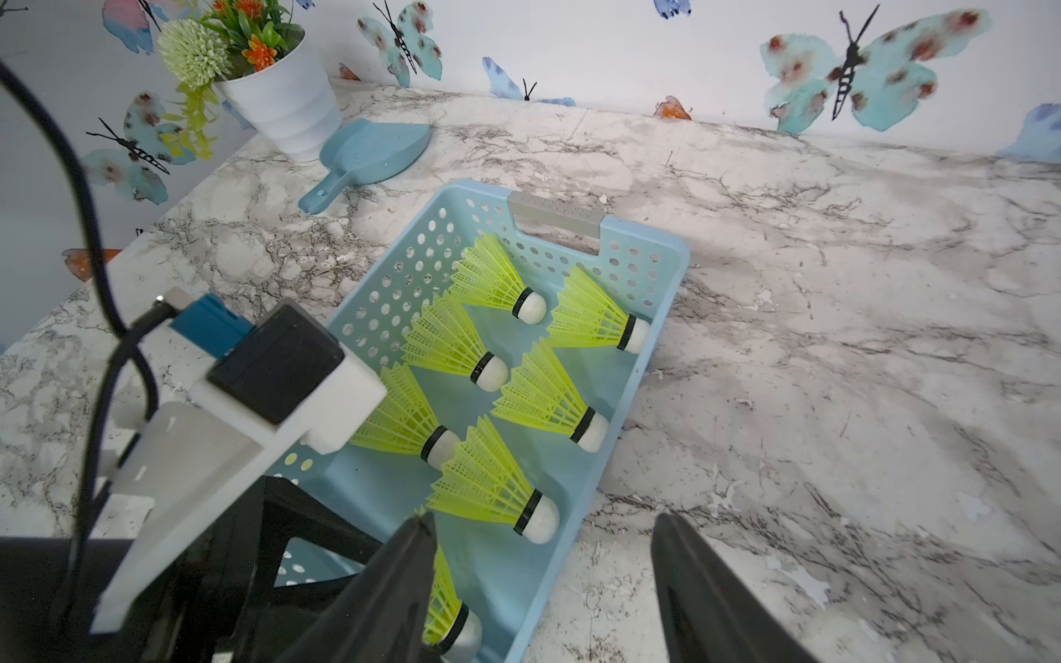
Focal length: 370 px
estimated width of the white flower pot at 285,98 = 10.6cm
range to the white flower pot at 285,98 = 45.3cm
